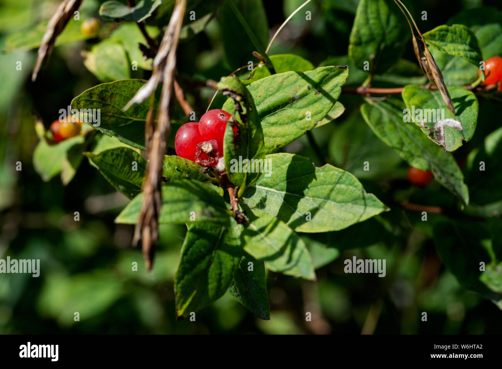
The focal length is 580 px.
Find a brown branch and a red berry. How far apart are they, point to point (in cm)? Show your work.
Brown branch: pixel (399, 90), depth ≈ 17.8 cm
Red berry: pixel (215, 125), depth ≈ 14.4 cm
Difference across the image ≈ 5.6 cm
Depth difference = 17.8 - 14.4 = 3.4 cm
Straight-line distance = √(difference across the image² + depth difference²) = √(5.6² + 3.4²) = 6.6 cm
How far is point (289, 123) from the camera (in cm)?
14.9
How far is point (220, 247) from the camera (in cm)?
14.0
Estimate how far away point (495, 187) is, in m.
0.200
